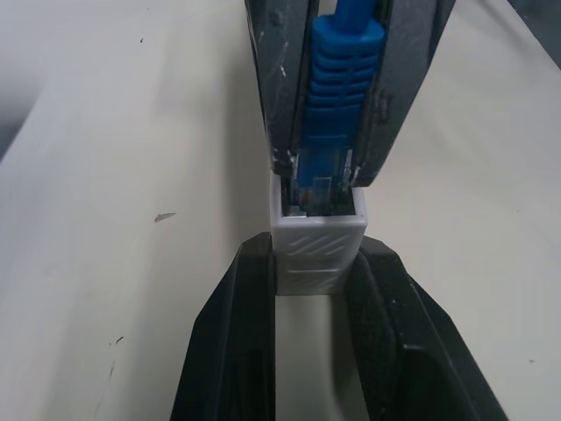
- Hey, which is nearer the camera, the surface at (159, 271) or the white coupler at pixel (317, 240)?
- Going with the white coupler at pixel (317, 240).
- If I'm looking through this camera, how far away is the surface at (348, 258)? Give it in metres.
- 0.080 metres.
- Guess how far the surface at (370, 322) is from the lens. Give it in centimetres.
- It's about 7.0 centimetres away.
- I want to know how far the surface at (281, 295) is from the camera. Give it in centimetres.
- I'd estimate 9.4 centimetres.
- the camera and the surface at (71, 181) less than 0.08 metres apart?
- Nope
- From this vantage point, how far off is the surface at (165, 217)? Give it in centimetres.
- That's 10.9 centimetres.
